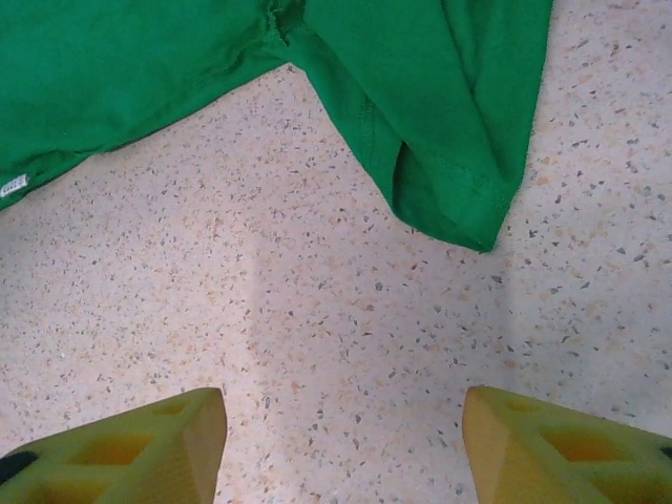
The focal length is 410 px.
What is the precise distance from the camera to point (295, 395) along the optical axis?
19.0 centimetres

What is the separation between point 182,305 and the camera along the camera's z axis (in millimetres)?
232

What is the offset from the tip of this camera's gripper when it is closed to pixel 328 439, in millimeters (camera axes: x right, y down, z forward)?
(-5, 45, 85)

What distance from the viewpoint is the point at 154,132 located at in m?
0.28

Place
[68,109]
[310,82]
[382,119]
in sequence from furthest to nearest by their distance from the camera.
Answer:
[68,109] > [310,82] > [382,119]

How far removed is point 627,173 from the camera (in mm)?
155

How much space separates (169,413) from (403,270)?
0.405 ft

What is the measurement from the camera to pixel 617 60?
0.544 feet

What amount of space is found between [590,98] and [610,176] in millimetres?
36

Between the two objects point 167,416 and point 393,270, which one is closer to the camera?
point 167,416

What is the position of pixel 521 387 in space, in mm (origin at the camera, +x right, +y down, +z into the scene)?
(69, 49, 153)

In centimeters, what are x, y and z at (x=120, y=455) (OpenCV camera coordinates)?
(-3.9, 3.5, 7.2)

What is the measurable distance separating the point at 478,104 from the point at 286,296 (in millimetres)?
127

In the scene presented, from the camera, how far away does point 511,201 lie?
0.551 ft

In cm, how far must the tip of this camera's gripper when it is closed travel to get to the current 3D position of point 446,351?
8.6

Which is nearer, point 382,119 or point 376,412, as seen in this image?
point 376,412

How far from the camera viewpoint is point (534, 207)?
166mm

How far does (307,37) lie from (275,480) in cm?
22.6

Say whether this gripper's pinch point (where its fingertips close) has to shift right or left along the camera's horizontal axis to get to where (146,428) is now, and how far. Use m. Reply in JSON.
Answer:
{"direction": "left", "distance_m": 0.035}

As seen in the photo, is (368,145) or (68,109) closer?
(368,145)

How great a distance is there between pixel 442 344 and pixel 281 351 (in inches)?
3.02

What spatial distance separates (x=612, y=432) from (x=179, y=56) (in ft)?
0.93

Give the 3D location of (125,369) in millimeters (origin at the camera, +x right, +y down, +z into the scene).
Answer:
(-124, 66, 239)

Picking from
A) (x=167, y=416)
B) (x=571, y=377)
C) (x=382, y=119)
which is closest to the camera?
(x=167, y=416)

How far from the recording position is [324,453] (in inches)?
7.00

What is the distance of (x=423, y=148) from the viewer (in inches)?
7.14

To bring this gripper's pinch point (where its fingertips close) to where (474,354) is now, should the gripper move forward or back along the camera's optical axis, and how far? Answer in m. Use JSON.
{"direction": "forward", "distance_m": 0.069}
